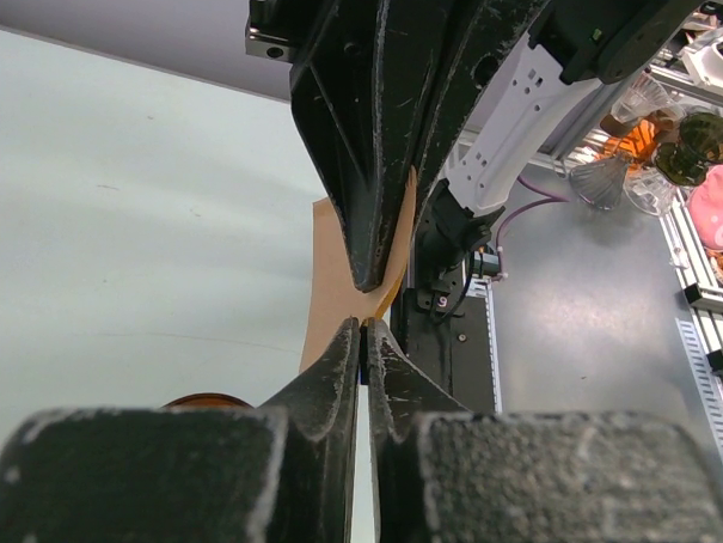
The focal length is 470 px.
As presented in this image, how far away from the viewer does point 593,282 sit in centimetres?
74.1

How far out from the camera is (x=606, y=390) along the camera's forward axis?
641 millimetres

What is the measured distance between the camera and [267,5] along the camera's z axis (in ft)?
0.53

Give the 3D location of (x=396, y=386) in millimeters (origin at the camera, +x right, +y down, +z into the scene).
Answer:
(7, 22, 91)

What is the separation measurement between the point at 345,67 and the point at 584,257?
28.40 inches

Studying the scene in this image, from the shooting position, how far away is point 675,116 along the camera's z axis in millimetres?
838

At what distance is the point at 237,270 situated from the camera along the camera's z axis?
0.59 meters

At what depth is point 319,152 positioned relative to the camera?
174 millimetres

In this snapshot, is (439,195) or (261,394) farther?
(439,195)

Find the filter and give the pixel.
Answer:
(328,263)

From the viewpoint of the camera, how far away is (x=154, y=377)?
1.649 feet

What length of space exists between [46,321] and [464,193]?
18.92 inches

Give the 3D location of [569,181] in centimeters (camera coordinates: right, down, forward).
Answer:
(38.7, -16.8, 85.9)

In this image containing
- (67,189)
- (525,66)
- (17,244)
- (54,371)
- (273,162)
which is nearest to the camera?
(525,66)

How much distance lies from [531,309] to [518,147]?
301 millimetres

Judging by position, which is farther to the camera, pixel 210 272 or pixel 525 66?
pixel 210 272

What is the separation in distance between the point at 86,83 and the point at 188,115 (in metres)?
0.15

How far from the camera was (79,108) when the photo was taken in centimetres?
65.8
